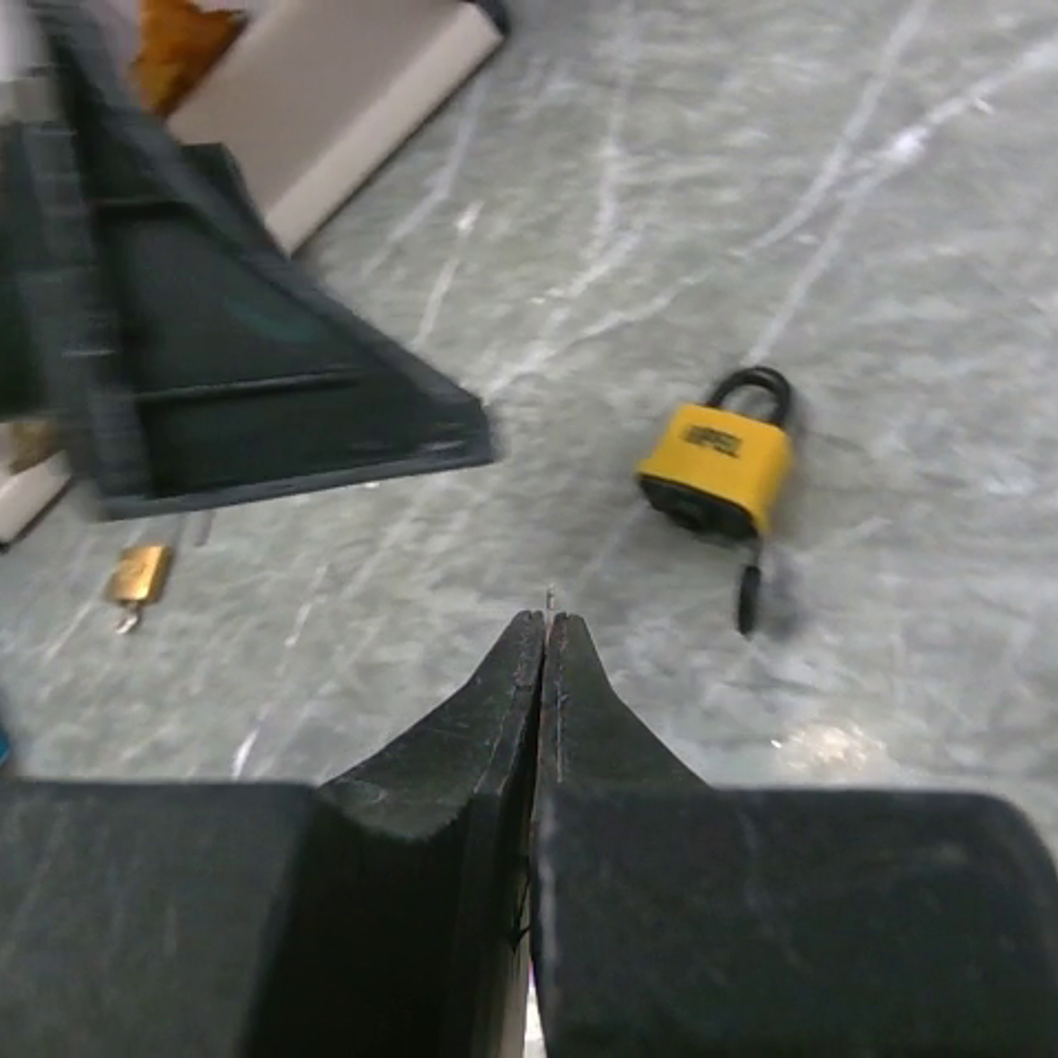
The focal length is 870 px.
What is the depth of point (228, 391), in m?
0.183
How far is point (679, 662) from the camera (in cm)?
31.1
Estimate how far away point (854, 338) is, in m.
0.330
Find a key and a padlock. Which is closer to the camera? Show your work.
Key: at (135, 585), depth ≈ 47.9 cm
Padlock: at (713, 474), depth ≈ 30.2 cm
Compare the depths: 30.2 < 47.9
Closer to the camera: padlock
